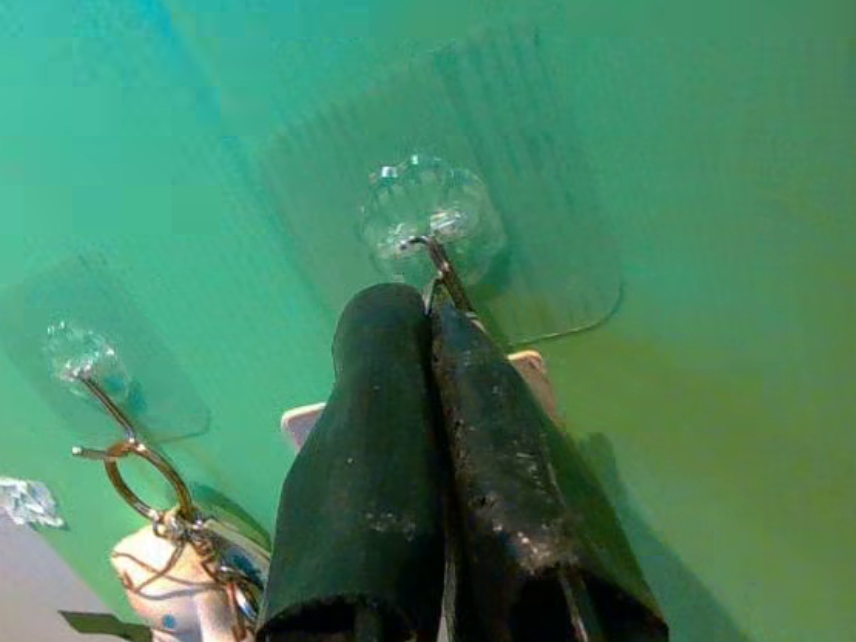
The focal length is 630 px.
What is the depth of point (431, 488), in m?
0.062
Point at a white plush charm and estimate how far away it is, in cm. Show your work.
Position in the image: (188, 610)
Endpoints: (147, 623), (215, 584)
Span in the image = √((215 − 147)² + (623 − 584)²) = 78 px
True span ≈ 2.3 cm
Depth = focal length × true span / span in the image = 630 × 2.3 / 78 = 18.6 cm
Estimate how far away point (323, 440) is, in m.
0.068
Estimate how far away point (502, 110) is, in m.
0.098
